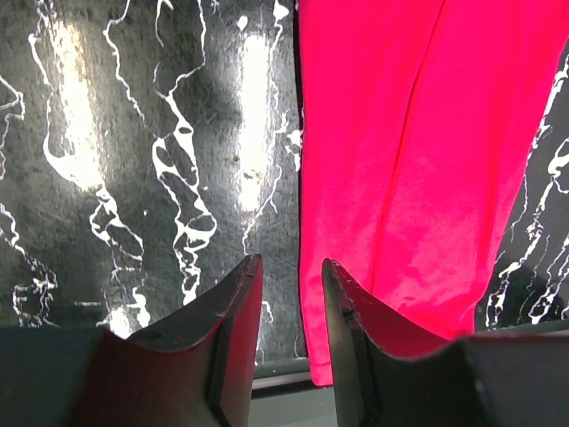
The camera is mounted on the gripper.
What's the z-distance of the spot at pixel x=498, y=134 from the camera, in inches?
~10.3 in
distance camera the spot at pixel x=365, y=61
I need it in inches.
~8.7 in
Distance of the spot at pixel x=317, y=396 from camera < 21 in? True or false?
True
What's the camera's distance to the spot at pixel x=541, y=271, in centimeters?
~36.1 cm
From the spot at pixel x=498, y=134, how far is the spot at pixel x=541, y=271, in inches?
~7.0 in
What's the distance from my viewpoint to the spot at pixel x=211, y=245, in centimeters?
~26.3 cm
